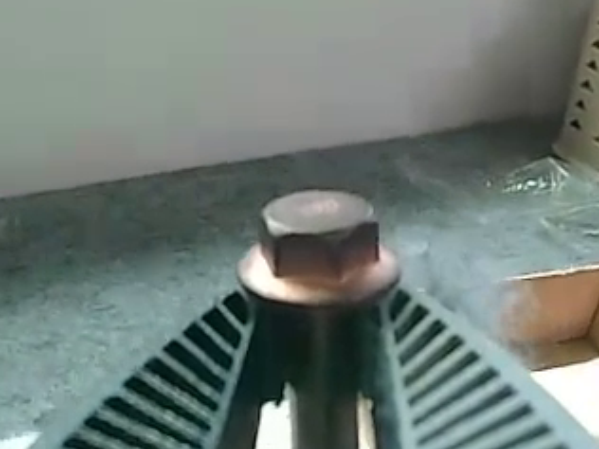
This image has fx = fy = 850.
| pixel (x=88, y=419) z-depth | 0.098 meters |
| distance from pixel (x=285, y=71) to pixel (x=27, y=271) | 0.205 meters |
| viewer distance to pixel (x=27, y=271) | 0.456 meters |
| pixel (x=563, y=82) camera depth | 0.688 meters |
| pixel (x=245, y=243) distance from viewpoint | 0.498 meters |
| depth of pixel (x=285, y=71) | 0.553 meters |
| distance camera to pixel (x=275, y=177) | 0.567 meters |
